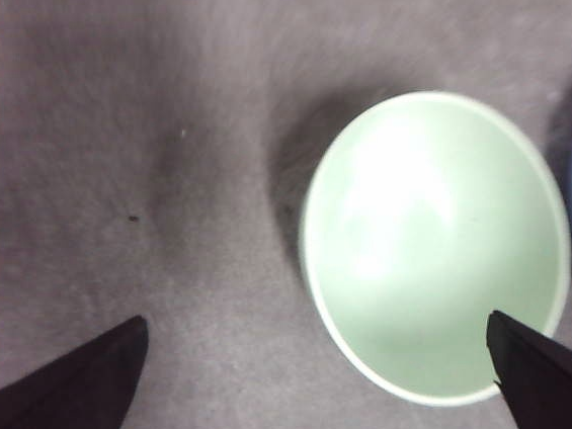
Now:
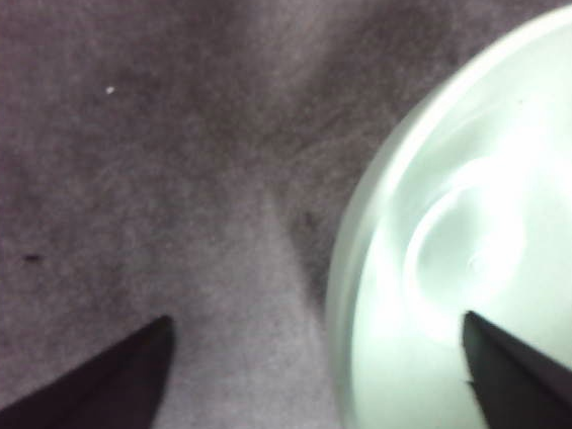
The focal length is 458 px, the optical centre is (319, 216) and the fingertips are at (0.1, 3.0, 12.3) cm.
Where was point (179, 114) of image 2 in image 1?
[218, 148]
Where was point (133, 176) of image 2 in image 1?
[192, 177]
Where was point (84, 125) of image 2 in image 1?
[168, 150]
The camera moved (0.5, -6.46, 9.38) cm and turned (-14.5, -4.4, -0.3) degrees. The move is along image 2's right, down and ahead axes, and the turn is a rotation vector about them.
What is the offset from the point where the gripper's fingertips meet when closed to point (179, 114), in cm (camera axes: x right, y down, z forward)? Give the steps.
Match in image 1: (218, 148)
Lens distortion: small
With the camera's turn undone = (218, 148) rotated by (14.5, 4.4, 0.3) degrees = (249, 24)
Parallax in y = 24 - 114 = -90 px
Pixels from centre = 24 - 216 = -192 px
Depth = (focal length * move down - pixels from centre * move ahead) / parallax = (458 * (-6.46) - (-192) * 9.38) / (-90) = (-2958.68 - (-1800.96)) / (-90) = -1157.72 / (-90) = 12.9 cm
Right of the camera = (x - centre x) * depth / focal length = (179 - 319) * 12.9 / 458 = -3.9 cm
Down from the camera = (y - centre y) * depth / focal length = (114 - 216) * 12.9 / 458 = -2.9 cm
Offset = (right, down, depth) - fingertips = (-3.9, -2.9, 12.9) - (0.1, 3.0, 12.3) = (-4.0, -5.9, 0.6) cm
Between the fingers? no
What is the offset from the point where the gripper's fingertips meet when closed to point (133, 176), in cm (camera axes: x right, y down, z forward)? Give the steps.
Match in image 1: (192, 177)
Lens distortion: small
With the camera's turn undone = (192, 177) rotated by (14.5, 4.4, 0.3) degrees = (224, 56)
Parallax in y = 56 - 176 = -120 px
Pixels from centre = 56 - 216 = -160 px
Depth = (focal length * move down - pixels from centre * move ahead) / parallax = (458 * (-6.46) - (-160) * 9.38) / (-120) = (-2958.68 - (-1500.8)) / (-120) = -1457.88 / (-120) = 12.1 cm
Right of the camera = (x - centre x) * depth / focal length = (133 - 319) * 12.1 / 458 = -4.9 cm
Down from the camera = (y - centre y) * depth / focal length = (176 - 216) * 12.1 / 458 = -1.1 cm
Offset = (right, down, depth) - fingertips = (-4.9, -1.1, 12.1) - (0.1, 3.0, 12.3) = (-5.0, -4.1, -0.2) cm
Between the fingers? no
